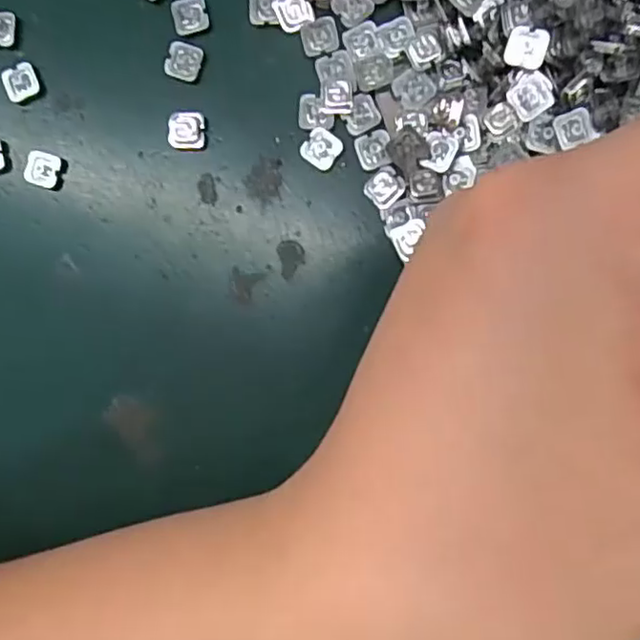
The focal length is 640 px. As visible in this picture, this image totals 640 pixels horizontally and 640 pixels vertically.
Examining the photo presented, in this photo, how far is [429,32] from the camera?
6.92 inches

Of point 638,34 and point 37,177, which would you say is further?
point 37,177

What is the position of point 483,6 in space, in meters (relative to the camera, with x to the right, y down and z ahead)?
(0.044, -0.085, 0.173)

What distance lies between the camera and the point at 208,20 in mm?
185

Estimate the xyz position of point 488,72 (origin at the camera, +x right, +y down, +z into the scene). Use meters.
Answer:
(0.046, -0.067, 0.174)

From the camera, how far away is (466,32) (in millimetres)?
173

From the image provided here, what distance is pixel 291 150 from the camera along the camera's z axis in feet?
0.607

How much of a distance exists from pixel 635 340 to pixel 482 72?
116mm

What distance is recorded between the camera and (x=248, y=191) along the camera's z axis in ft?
0.613

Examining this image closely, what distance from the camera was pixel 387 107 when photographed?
0.179 metres

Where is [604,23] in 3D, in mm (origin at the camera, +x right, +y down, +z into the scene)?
(74, -77, 167)

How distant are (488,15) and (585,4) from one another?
24 millimetres

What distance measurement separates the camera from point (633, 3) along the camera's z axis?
166 millimetres

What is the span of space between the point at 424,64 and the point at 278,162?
0.160ft

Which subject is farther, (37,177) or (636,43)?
(37,177)

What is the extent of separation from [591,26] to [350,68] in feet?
0.211

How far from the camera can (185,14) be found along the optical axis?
7.22 inches

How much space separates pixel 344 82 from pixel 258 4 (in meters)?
0.034

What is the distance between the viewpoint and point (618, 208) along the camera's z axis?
80mm
